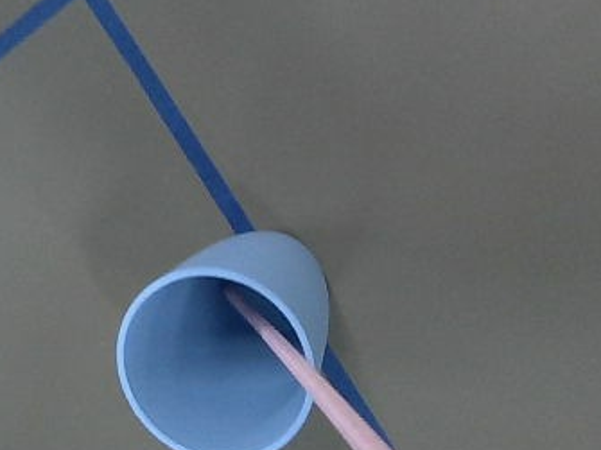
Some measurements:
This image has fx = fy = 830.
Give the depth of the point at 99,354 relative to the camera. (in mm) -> 434 millimetres
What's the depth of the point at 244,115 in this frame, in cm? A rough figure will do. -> 39 centimetres
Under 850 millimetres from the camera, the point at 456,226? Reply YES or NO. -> YES
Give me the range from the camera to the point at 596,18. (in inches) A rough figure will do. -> 14 inches
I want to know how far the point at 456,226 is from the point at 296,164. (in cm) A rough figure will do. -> 8 centimetres
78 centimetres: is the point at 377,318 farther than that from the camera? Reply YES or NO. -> NO
